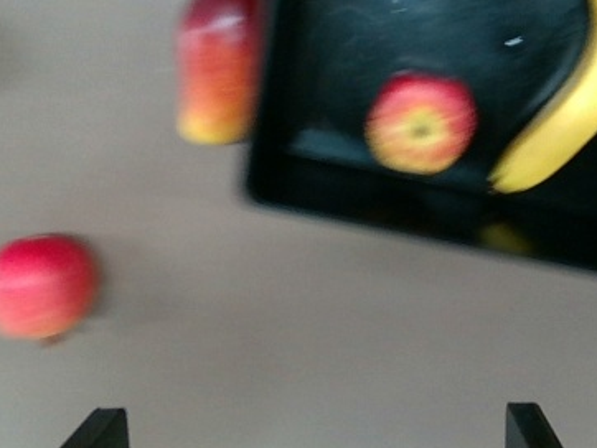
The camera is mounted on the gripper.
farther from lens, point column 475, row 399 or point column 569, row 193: point column 475, row 399
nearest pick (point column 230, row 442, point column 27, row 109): point column 27, row 109
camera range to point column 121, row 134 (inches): 19.7
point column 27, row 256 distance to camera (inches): 19.5
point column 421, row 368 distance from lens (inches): 21.1
